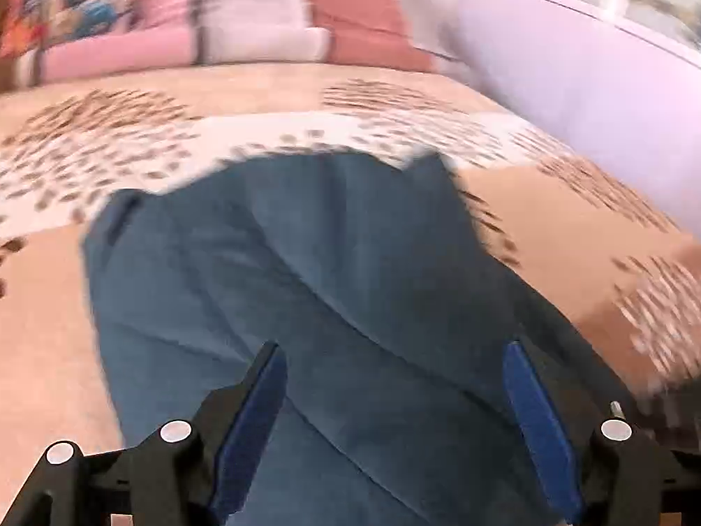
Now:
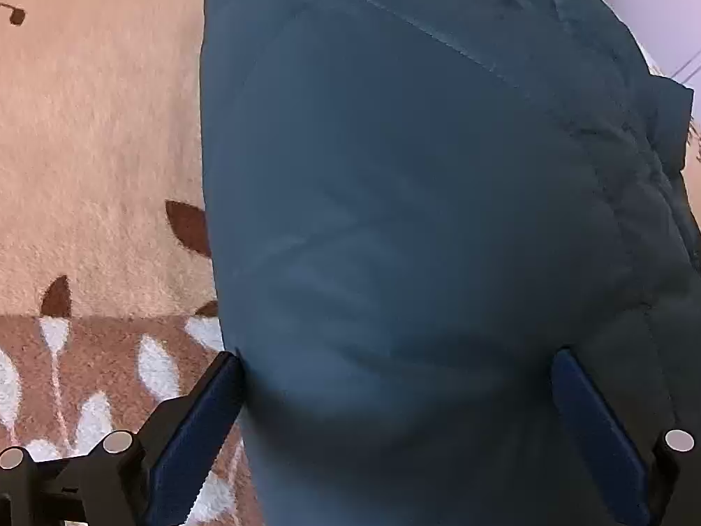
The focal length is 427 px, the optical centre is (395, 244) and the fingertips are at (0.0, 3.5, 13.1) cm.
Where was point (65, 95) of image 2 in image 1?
[45, 380]
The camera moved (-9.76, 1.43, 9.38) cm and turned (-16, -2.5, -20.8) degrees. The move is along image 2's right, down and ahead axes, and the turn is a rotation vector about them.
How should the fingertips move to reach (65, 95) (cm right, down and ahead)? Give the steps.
Same point in image 1: (45, 380)
Lens distortion: too large to triangulate
Depth ≈ 16.3 cm
Right of the camera ≈ -17.3 cm
Down from the camera ≈ -7.8 cm
From the fingertips = (right, down, depth) - fingertips = (-17.3, -7.8, 16.3) - (0.0, 3.5, 13.1) = (-17.3, -11.3, 3.2) cm
Between the fingers? no
